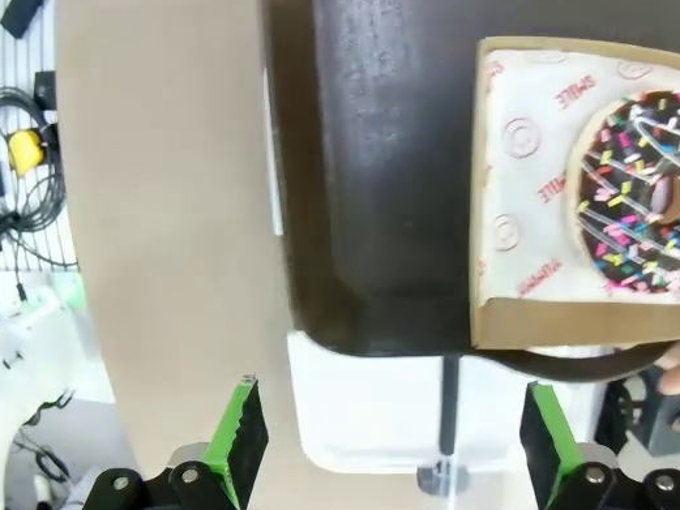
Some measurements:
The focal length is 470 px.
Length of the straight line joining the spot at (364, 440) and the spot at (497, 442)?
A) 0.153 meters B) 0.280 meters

A)

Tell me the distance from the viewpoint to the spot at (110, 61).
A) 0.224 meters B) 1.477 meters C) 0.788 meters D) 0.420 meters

D)

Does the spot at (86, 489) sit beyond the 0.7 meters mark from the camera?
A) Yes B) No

A)

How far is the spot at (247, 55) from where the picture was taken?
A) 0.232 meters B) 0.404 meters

B)

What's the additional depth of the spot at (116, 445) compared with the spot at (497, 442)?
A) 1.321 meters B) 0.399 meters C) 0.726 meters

A)

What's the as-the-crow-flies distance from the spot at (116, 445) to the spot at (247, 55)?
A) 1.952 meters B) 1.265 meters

A)

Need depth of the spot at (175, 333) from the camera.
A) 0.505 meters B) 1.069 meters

A)

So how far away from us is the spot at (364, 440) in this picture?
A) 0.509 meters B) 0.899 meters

A)

